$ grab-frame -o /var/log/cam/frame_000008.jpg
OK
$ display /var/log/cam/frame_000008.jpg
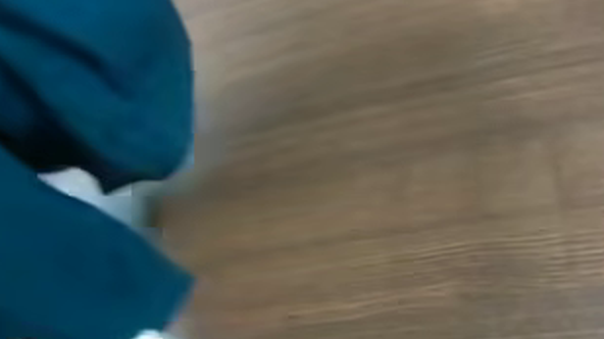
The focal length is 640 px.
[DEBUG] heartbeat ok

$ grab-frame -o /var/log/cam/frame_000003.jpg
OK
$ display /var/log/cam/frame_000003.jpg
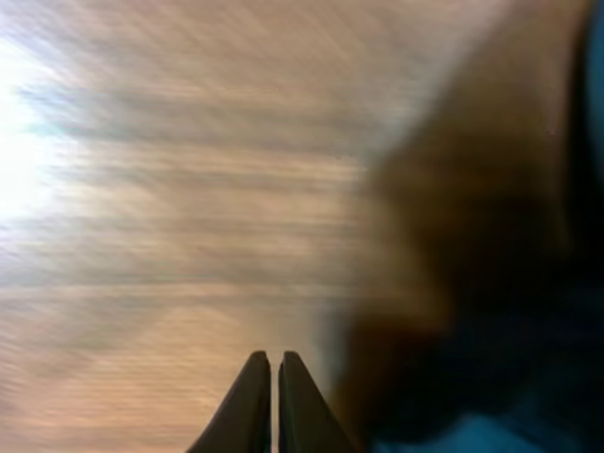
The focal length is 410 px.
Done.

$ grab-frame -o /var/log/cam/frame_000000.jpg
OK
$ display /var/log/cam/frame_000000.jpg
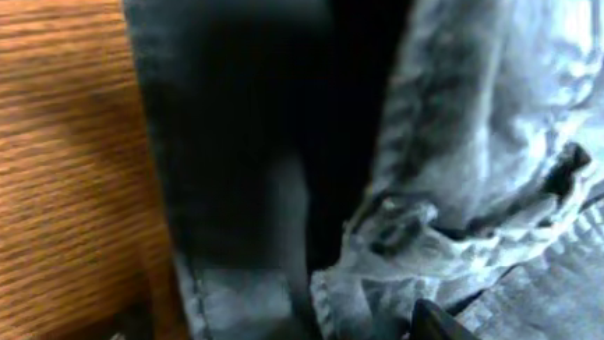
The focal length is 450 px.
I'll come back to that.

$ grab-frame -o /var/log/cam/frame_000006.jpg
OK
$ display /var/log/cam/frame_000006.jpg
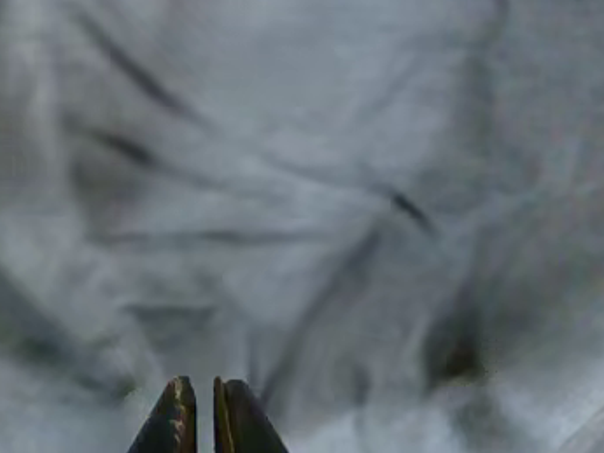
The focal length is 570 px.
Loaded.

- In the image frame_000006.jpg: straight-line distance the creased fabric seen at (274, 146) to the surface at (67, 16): 9.2cm
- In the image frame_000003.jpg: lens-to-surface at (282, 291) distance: 13.5cm
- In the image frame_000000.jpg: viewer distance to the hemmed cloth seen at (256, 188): 10.4cm
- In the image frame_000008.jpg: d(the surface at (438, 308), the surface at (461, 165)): 9.6cm
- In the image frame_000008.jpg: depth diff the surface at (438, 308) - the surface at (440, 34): -7.3cm
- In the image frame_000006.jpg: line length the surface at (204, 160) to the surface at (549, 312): 12.2cm
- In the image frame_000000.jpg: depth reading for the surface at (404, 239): 10.4cm
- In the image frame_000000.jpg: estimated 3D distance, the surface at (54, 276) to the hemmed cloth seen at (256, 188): 4.5cm
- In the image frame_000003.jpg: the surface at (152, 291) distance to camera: 12.6cm
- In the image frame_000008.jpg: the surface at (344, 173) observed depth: 45.9cm
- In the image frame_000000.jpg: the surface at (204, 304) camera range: 10.3cm
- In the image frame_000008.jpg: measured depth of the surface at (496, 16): 45.5cm
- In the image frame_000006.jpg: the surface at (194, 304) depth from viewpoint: 21.9cm
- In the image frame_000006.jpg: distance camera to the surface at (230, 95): 19.2cm
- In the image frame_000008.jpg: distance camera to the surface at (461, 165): 42.5cm
